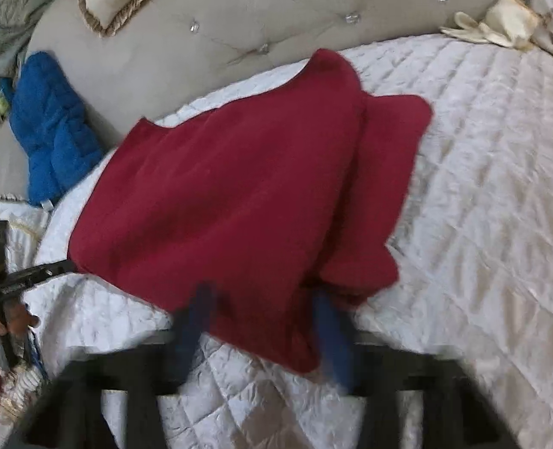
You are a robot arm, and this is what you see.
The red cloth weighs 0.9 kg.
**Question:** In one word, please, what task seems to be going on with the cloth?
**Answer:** Folding

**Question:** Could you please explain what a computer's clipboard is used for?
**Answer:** A clipboard temporarily holds copied or cut data so that it can be pasted elsewhere.

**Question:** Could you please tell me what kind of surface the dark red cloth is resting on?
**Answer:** A white quilted cover

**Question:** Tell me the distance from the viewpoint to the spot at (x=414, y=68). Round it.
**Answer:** 8 inches

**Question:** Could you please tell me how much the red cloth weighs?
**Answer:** The red cloth weighs 0.9 kg.

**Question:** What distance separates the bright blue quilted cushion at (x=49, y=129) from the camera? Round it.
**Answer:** 20 inches

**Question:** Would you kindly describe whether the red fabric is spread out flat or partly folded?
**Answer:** The red fabric is partly folded, with layers overlapping on one side.

